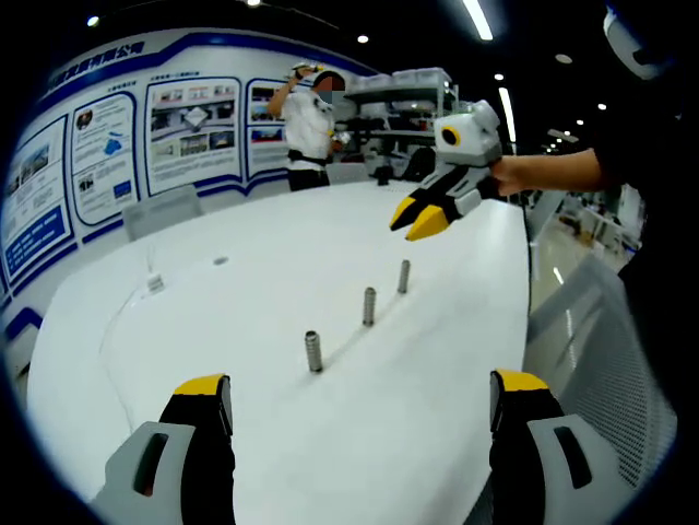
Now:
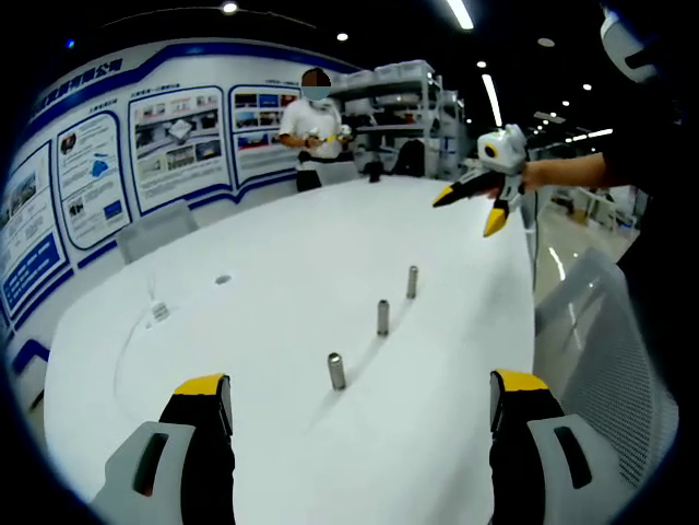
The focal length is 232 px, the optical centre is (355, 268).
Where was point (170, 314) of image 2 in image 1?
[166, 288]
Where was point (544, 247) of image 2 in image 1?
[547, 265]
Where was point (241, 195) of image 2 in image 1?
[251, 187]
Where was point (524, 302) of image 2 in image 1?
[518, 308]
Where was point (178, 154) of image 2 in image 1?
[192, 141]
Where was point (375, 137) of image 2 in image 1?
[388, 141]
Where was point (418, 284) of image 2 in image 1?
[410, 280]
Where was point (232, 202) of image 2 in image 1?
[240, 194]
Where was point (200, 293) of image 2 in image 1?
[196, 272]
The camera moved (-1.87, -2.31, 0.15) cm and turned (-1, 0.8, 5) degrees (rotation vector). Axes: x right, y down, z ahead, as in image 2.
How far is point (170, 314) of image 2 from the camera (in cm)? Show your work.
Match in image 1: (166, 288)
Lens distortion: too large to triangulate
Estimated depth ≈ 35.6 cm
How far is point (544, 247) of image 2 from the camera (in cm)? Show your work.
Match in image 1: (547, 265)
Lens distortion: too large to triangulate
Estimated depth ≈ 213.3 cm
